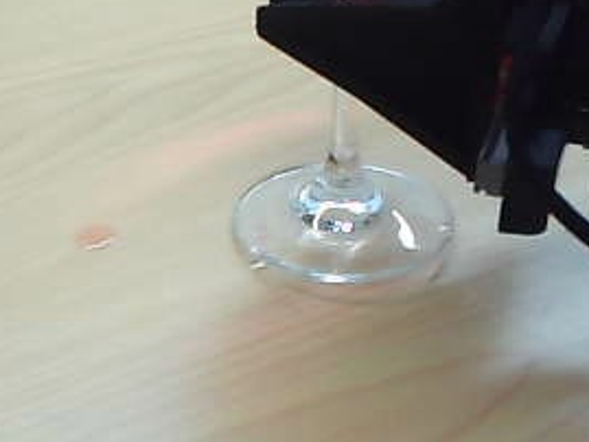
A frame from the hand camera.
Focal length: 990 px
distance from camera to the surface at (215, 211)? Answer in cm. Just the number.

35.4

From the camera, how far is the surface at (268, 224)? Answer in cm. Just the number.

35.0

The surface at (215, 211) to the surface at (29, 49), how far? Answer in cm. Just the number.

14.5

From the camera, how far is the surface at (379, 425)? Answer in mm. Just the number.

281

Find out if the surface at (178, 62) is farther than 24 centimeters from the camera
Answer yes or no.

Yes.

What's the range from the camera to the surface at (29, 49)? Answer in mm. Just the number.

439

